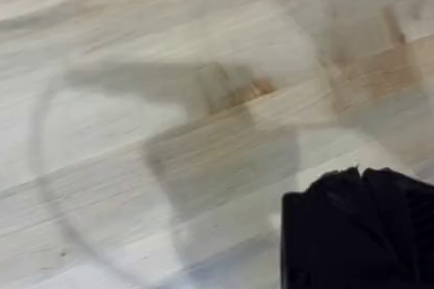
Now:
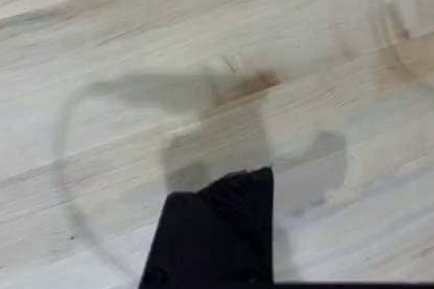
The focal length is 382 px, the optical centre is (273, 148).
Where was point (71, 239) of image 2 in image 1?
[62, 255]
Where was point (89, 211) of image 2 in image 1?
[80, 226]
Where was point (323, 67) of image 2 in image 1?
[319, 73]
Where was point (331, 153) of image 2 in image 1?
[328, 161]
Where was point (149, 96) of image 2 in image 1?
[140, 105]
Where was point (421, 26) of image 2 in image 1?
[417, 30]
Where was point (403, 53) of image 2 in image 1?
[399, 57]
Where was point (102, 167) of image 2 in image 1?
[92, 181]
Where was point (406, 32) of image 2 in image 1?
[402, 36]
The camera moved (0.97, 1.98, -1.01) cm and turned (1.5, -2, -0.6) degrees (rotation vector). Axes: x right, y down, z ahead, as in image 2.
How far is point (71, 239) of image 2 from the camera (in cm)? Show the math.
In image 1: (62, 255)
Lens distortion: small
Corrected for the turn = (62, 255) rotated by (-1.5, 2, 0.6) degrees = (76, 262)
Parallax in y = 262 - 239 = 23 px
Pixels from centre = 262 - 148 = 114 px
Depth = (focal length * move down - pixels from centre * move ahead) / parallax = (382 * 1.98 - 114 * (-1.01)) / 23 = (756.36 - (-115.14)) / 23 = 871.5 / 23 = 37.9 cm
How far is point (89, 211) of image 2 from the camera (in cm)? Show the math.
In image 1: (80, 226)
Lens distortion: small
Corrected for the turn = (80, 226) rotated by (-1.5, 2, 0.6) degrees = (95, 233)
Parallax in y = 233 - 211 = 22 px
Pixels from centre = 233 - 148 = 85 px
Depth = (focal length * move down - pixels from centre * move ahead) / parallax = (382 * 1.98 - 85 * (-1.01)) / 22 = (756.36 - (-85.85)) / 22 = 842.21 / 22 = 38.3 cm
